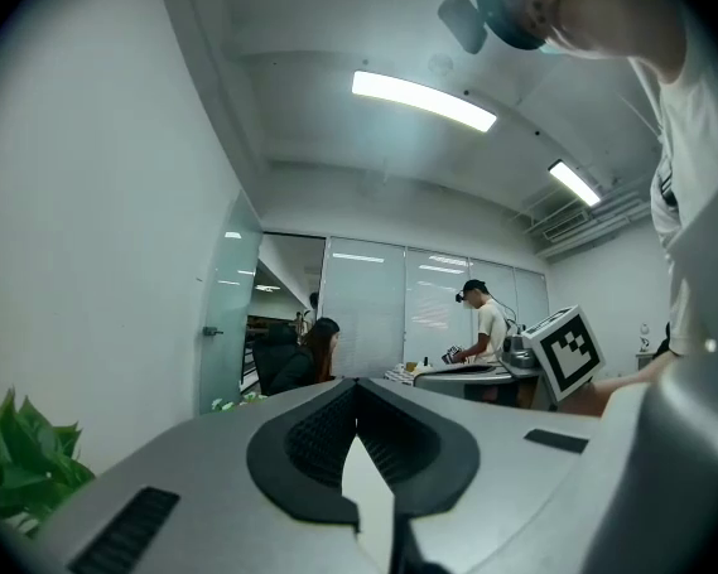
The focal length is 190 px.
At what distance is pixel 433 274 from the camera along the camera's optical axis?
263.5cm

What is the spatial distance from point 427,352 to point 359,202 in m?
2.292

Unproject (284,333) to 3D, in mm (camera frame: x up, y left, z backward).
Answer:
(-372, 590, -1431)

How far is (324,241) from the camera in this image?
246.9cm

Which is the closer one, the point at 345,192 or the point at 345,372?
the point at 345,372

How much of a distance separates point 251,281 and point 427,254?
2.413 meters

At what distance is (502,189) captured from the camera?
98.28 inches

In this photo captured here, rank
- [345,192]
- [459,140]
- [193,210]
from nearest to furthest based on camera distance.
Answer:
[193,210]
[459,140]
[345,192]

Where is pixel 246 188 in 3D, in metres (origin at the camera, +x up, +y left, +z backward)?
(1.262, 1.424, -2.066)

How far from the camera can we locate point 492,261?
2.874 m

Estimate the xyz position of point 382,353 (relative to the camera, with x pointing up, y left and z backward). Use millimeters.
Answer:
(-832, -299, -2289)

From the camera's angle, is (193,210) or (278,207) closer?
(193,210)

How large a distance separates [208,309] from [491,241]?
160.78 inches

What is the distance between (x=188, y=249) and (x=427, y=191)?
3234 mm

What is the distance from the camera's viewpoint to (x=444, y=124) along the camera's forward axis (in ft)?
5.591

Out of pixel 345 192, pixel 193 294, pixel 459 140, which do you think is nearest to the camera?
pixel 193 294

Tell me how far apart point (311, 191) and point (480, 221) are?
2.881 metres

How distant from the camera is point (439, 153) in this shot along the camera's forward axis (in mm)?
2118

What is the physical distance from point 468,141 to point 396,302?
7.445 feet

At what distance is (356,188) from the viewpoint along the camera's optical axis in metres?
2.656

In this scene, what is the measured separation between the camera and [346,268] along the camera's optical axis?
2.427m

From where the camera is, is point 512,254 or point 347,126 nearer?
point 347,126

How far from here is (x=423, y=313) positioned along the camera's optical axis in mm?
2488
